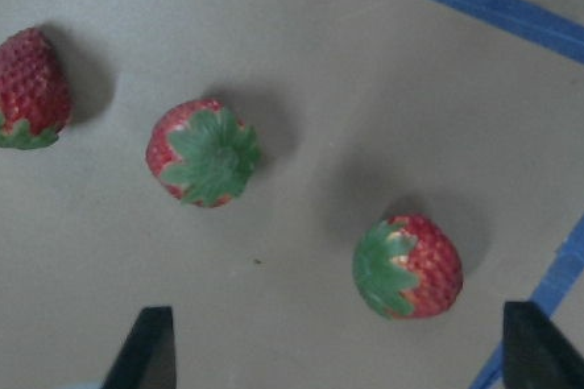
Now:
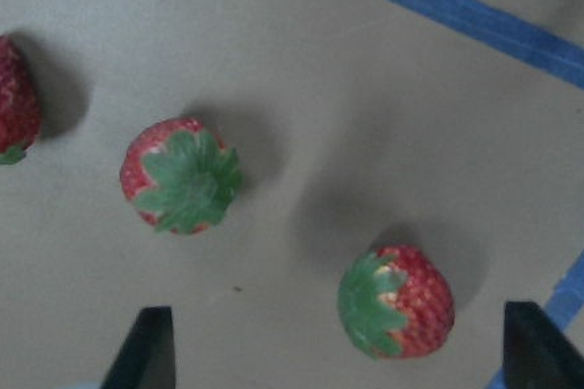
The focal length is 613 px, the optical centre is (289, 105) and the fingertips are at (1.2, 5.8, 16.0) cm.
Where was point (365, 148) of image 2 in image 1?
[375, 123]
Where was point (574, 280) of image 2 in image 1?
[575, 243]
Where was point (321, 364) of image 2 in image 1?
[338, 330]
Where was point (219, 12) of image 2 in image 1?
out of view
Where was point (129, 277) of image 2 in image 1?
[156, 253]
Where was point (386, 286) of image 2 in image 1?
[398, 250]
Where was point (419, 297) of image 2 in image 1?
[429, 259]
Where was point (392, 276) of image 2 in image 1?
[403, 240]
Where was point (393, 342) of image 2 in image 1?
[405, 301]
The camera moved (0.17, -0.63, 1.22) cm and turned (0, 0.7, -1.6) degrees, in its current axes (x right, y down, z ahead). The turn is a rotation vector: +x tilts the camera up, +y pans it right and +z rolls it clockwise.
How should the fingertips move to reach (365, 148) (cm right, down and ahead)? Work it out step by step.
In image 1: (375, 123)
Lens distortion: small
With the camera's turn undone = (375, 123) rotated by (0, -0.7, 1.6) degrees = (367, 125)
Disparity in y = 125 − 148 = -23 px
Pixels from centre = 125 − 105 = 20 px
Depth = (focal length × move down − pixels from centre × move ahead) ÷ disparity = (613 × (-0.63) − 20 × 1.22) ÷ (-23) = (-386.19 − 24.4) ÷ (-23) = -410.59 ÷ (-23) = 17.9 cm
Right of the camera = (x − centre x) × depth ÷ focal length = (365 − 289) × 17.9 ÷ 613 = 2.2 cm
Down from the camera = (y − centre y) × depth ÷ focal length = (148 − 105) × 17.9 ÷ 613 = 1.3 cm
Offset = (right, down, depth) − fingertips = (2.2, 1.3, 17.9) − (1.2, 5.8, 16.0) = (1.0, -4.5, 1.9) cm
If I closed now, would that point be between the fingertips? no
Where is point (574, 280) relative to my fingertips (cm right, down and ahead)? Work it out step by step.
In image 1: (575, 243)
Lens distortion: small
With the camera's turn undone = (575, 243) rotated by (0, -0.7, 1.6) degrees = (562, 250)
Disparity in y = 250 − 280 = -30 px
Pixels from centre = 250 − 105 = 145 px
Depth = (focal length × move down − pixels from centre × move ahead) ÷ disparity = (613 × (-0.63) − 145 × 1.22) ÷ (-30) = (-386.19 − 176.9) ÷ (-30) = -563.09 ÷ (-30) = 18.8 cm
Right of the camera = (x − centre x) × depth ÷ focal length = (574 − 289) × 18.8 ÷ 613 = 8.7 cm
Down from the camera = (y − centre y) × depth ÷ focal length = (280 − 105) × 18.8 ÷ 613 = 5.4 cm
Offset = (right, down, depth) − fingertips = (8.7, 5.4, 18.8) − (1.2, 5.8, 16.0) = (7.5, -0.4, 2.8) cm
If I closed now, would that point be between the fingertips? no
